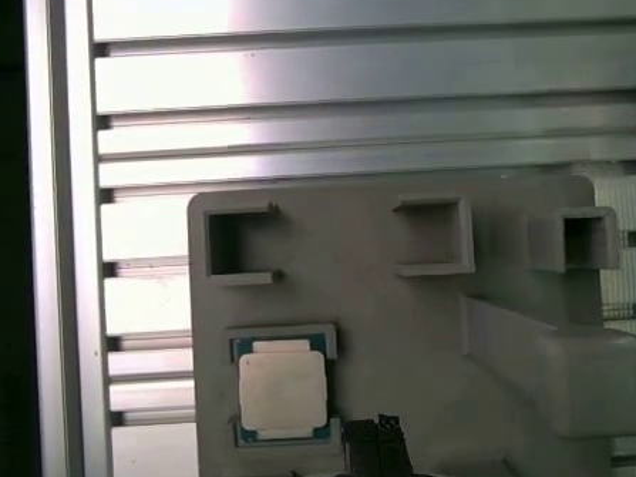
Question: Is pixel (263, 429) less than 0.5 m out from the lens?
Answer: yes

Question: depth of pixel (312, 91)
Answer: about 0.306 m

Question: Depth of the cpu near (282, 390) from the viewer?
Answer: about 0.283 m

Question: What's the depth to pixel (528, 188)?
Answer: about 0.299 m

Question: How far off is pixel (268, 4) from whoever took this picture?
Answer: about 0.306 m

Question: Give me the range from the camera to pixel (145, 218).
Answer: about 0.308 m

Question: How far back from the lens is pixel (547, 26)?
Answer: about 0.304 m

